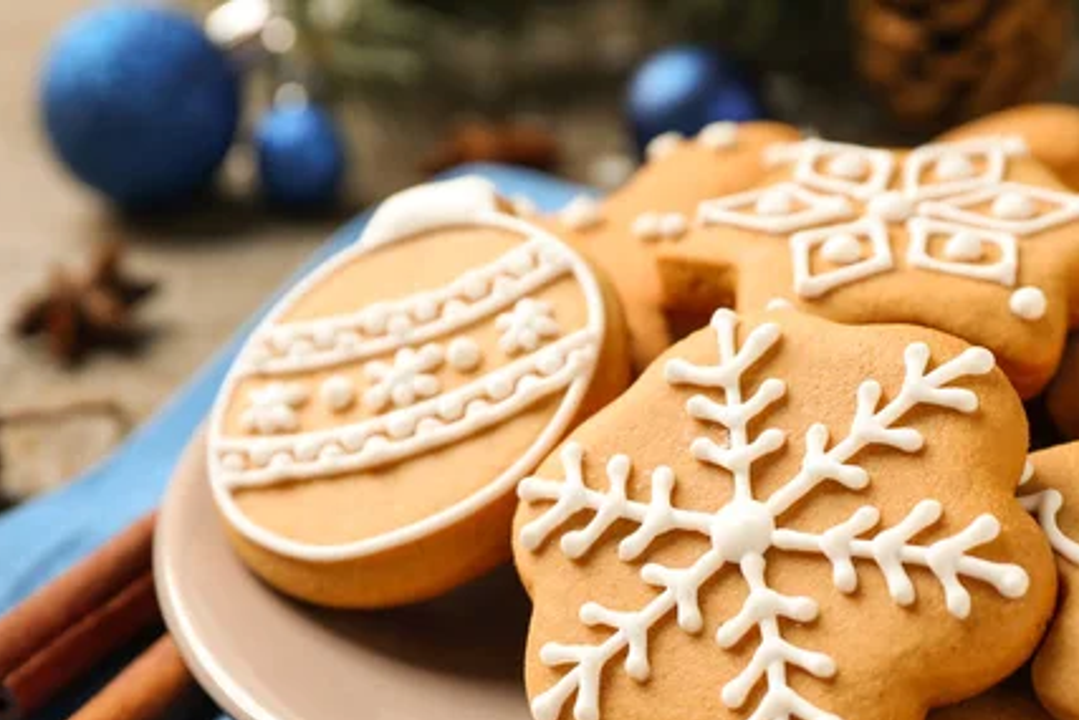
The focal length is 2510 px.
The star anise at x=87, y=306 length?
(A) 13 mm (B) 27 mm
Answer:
(B)
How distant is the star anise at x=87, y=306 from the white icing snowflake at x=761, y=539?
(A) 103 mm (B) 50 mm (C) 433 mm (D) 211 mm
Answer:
(D)
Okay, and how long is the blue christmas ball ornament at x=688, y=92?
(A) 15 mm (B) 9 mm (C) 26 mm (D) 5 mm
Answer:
(C)
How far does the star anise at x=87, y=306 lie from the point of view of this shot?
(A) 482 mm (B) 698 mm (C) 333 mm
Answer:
(A)
